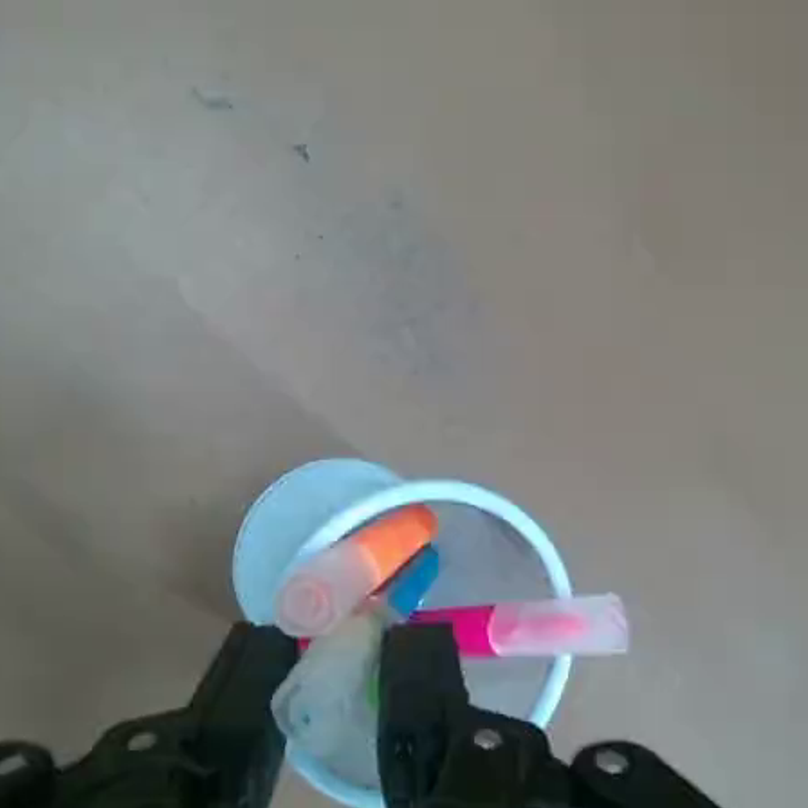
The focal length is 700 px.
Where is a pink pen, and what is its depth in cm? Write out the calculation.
Position in the image: (587, 623)
Edges: (518, 603), (519, 656)
Span in the image = sqrt((519 - 518)^2 + (656 - 603)^2) = 53 px
Actual span ≈ 1.4 cm
Depth = focal length * actual span / span in the image = 700 * 1.4 / 53 = 18.5 cm
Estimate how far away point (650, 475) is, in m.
0.32
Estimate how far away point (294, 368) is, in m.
0.26
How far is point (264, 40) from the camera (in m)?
0.24
